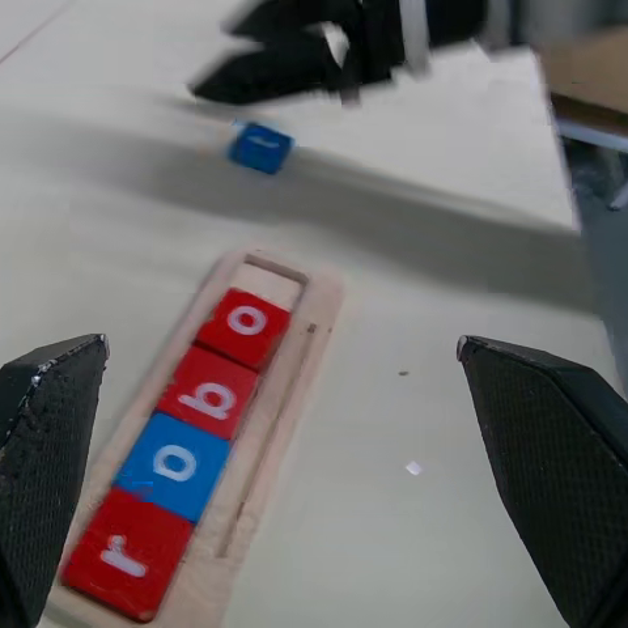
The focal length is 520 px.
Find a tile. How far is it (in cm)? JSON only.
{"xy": [174, 463], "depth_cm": 18.0}
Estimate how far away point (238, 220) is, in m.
0.270
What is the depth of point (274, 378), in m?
0.213
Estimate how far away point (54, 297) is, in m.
0.226
